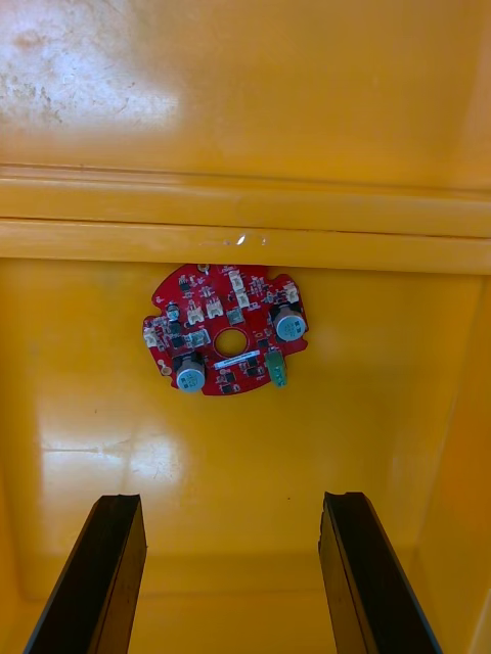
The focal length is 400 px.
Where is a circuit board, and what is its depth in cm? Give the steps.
Location: (193, 308)
Edge pixels: (143, 327), (303, 332)
Span in pixels = √((303 − 143)² + (332 − 327)²) = 160 px
Actual span ≈ 8.8 cm
Distance = focal length × actual span ÷ span in pixels = 400 × 8.8 ÷ 160 = 22.0 cm
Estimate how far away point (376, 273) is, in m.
0.235
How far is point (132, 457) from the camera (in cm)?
26.4
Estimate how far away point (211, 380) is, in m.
0.246
